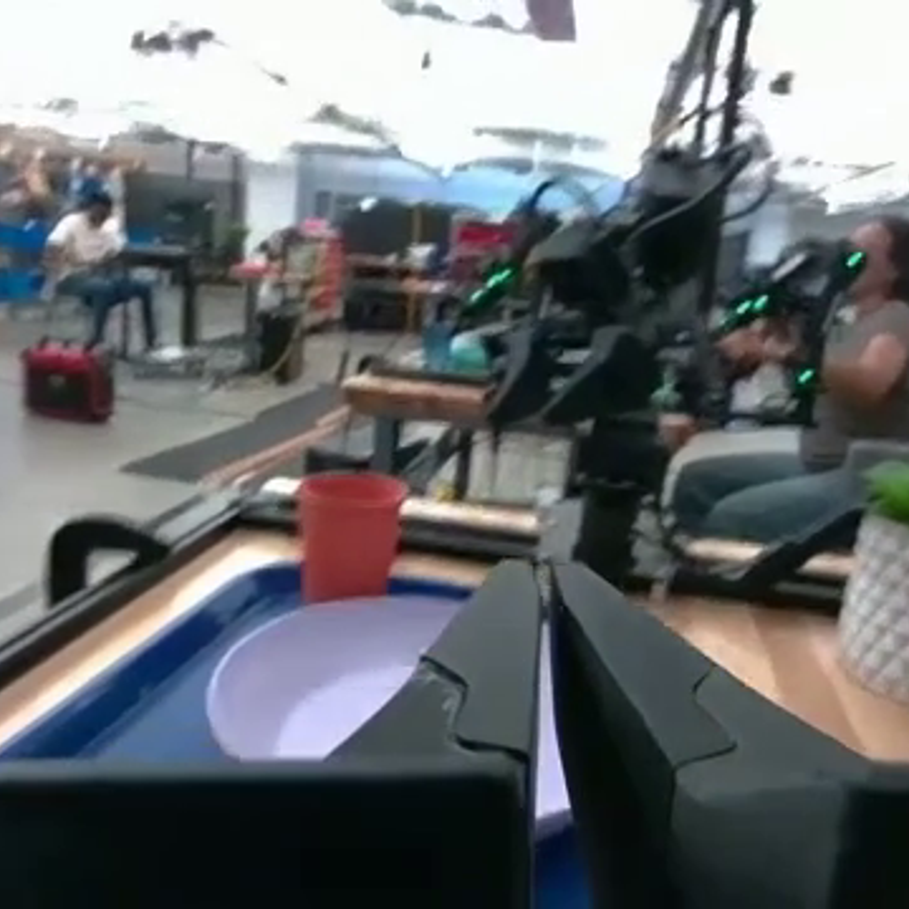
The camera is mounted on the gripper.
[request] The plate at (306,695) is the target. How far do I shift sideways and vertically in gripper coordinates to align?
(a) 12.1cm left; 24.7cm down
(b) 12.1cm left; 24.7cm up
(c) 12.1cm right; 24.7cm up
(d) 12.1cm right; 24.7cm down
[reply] a
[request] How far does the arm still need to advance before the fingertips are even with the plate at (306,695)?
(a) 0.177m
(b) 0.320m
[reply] b
